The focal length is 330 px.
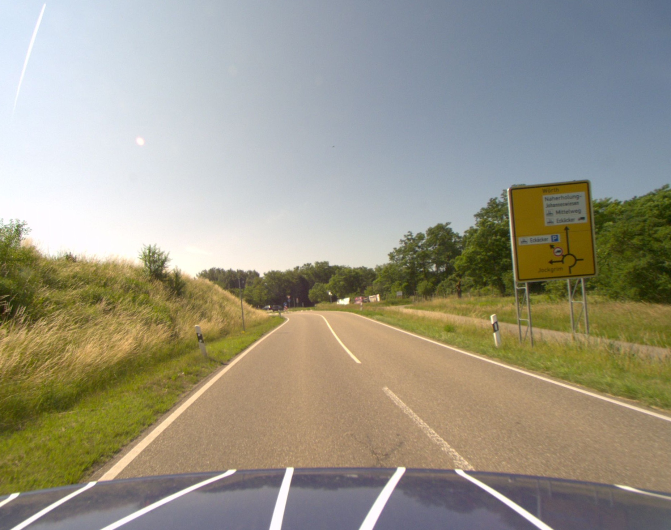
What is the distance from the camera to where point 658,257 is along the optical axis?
24.1 m

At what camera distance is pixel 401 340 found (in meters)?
12.8

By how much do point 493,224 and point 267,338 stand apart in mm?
47539

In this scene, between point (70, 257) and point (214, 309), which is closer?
point (70, 257)

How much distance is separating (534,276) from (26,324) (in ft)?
46.1

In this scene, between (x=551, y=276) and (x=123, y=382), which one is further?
(x=551, y=276)

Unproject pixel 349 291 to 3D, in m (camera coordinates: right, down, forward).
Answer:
(2.45, 6.32, 75.33)

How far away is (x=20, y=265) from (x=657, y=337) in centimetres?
2385

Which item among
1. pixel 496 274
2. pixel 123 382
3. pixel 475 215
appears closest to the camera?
pixel 123 382

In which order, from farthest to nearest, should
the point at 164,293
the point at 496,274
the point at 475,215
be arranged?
the point at 475,215 → the point at 496,274 → the point at 164,293

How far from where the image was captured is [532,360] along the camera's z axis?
8471 millimetres

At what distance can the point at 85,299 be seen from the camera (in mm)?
8934

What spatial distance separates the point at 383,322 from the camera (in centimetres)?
2027

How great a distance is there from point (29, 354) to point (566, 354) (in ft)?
39.8

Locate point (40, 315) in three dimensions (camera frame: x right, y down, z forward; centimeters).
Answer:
(-762, 127, 740)

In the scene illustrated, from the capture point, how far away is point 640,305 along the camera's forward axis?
21313 mm

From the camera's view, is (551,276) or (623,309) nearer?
(551,276)

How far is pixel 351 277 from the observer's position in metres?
78.1

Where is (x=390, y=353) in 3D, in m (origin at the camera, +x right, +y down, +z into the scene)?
(1.55, 2.66, 9.83)

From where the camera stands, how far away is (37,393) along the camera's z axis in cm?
425

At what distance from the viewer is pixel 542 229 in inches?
433

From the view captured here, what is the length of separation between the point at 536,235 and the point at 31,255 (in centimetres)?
1602

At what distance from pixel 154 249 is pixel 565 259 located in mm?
19553
